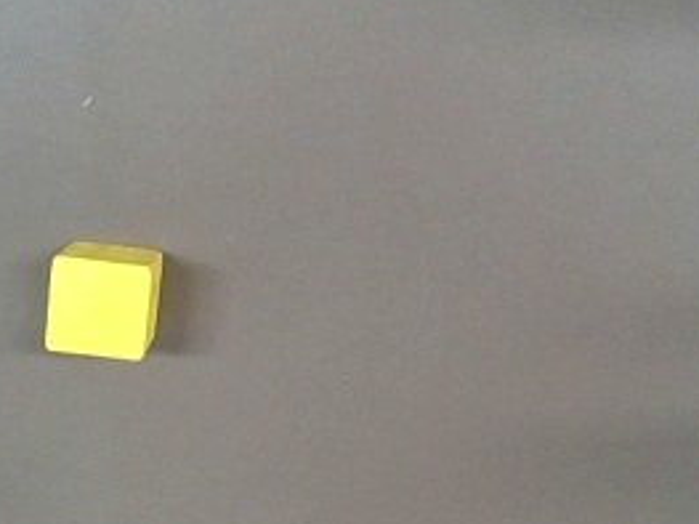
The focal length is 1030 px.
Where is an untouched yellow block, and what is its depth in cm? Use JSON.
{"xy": [102, 293], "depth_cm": 51.6}
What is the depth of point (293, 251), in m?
0.56
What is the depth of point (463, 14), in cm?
53.7
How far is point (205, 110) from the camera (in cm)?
54.5
